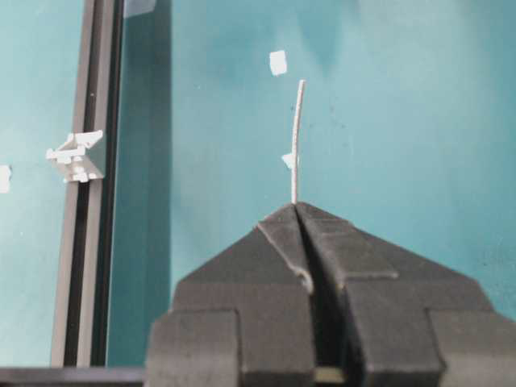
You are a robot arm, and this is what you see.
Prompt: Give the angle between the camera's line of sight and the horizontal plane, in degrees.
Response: ~65 deg

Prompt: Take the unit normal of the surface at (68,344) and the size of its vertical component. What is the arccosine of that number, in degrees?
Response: ~48 deg

